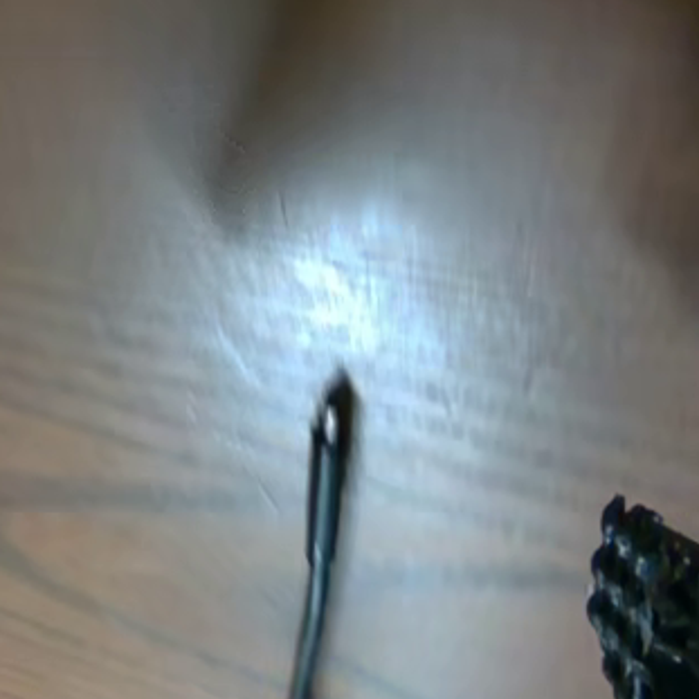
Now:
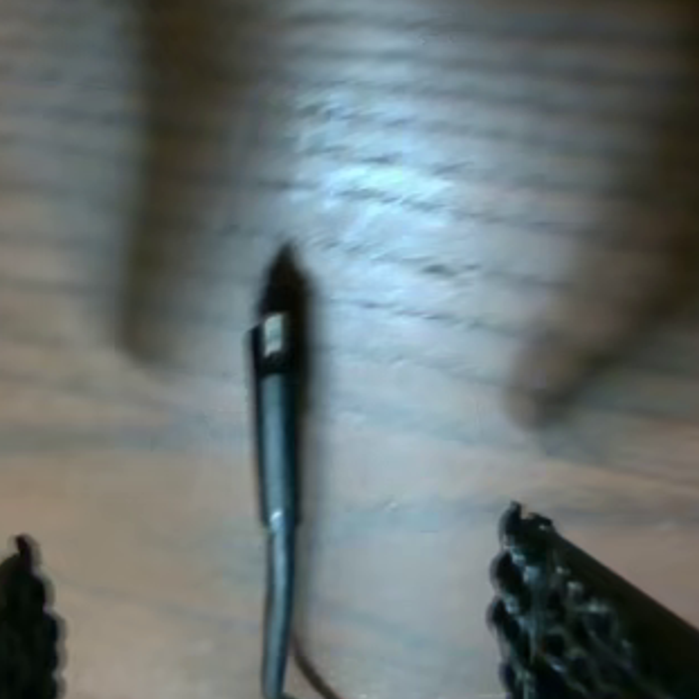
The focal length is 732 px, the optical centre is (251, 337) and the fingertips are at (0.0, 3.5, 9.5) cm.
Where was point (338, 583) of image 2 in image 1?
[354, 640]
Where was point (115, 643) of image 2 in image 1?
[159, 695]
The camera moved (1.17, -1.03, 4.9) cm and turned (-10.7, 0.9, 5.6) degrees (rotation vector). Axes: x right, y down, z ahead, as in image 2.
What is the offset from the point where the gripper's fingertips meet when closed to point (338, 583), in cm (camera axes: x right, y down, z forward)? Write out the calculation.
Same point in image 1: (354, 640)
Lens distortion: small
Without the rotation = (354, 640) rotated by (10.7, -0.9, -5.6) degrees = (358, 479)
Shift in y = 479 - 583 = -104 px
Pixels from centre = 479 - 337 = 142 px
Depth = (focal length × move down - pixels from centre × move ahead) / shift = (732 × (-1.03) - 142 × 4.9) / (-104) = (-753.96 - 695.8) / (-104) = -1449.76 / (-104) = 13.9 cm
Right of the camera = (x - centre x) × depth / focal length = (338 - 251) × 13.9 / 732 = 1.7 cm
Down from the camera = (y - centre y) × depth / focal length = (583 - 337) × 13.9 / 732 = 4.7 cm
Offset = (right, down, depth) - fingertips = (1.7, 4.7, 13.9) - (0.0, 3.5, 9.5) = (1.7, 1.2, 4.4) cm
Between the fingers? no
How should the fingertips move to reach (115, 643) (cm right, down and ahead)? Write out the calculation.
Same point in image 1: (159, 695)
Lens distortion: small
Without the rotation = (159, 695) rotated by (10.7, -0.9, -5.6) degrees = (181, 546)
Shift in y = 546 - 643 = -97 px
Pixels from centre = 546 - 337 = 209 px
Depth = (focal length × move down - pixels from centre × move ahead) / shift = (732 × (-1.03) - 209 × 4.9) / (-97) = (-753.96 - 1024.1) / (-97) = -1778.06 / (-97) = 18.3 cm
Right of the camera = (x - centre x) × depth / focal length = (115 - 251) × 18.3 / 732 = -3.4 cm
Down from the camera = (y - centre y) × depth / focal length = (643 - 337) × 18.3 / 732 = 7.7 cm
Offset = (right, down, depth) - fingertips = (-3.4, 7.7, 18.3) - (0.0, 3.5, 9.5) = (-3.4, 4.2, 8.8) cm
Between the fingers? no
